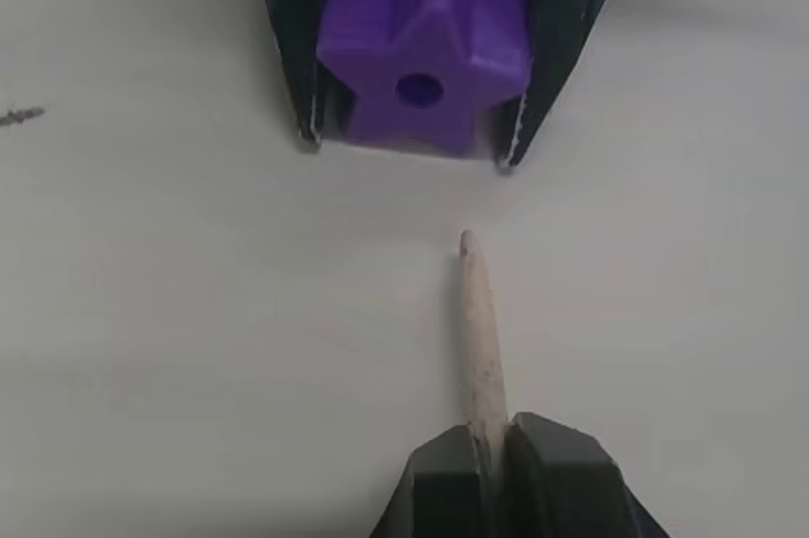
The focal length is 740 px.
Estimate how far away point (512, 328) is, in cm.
10.9
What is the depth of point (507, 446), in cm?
9.5
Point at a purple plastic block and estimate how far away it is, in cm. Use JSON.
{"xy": [422, 23], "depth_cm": 9.7}
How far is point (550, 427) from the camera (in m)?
0.091
